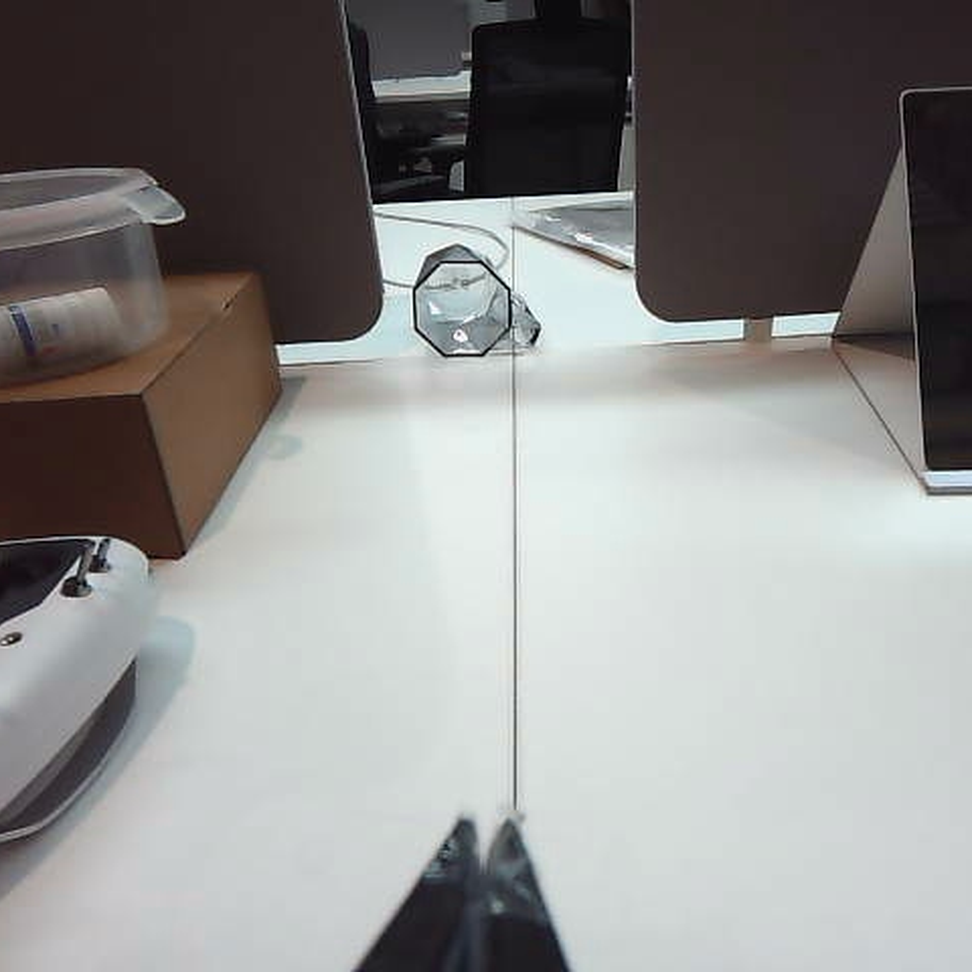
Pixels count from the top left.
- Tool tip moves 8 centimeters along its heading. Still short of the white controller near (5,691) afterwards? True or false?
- True.
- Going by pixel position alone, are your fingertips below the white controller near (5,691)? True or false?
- True.
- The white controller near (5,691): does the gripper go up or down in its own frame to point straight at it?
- Down.
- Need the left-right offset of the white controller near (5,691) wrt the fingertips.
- 17.8 centimeters to the left.
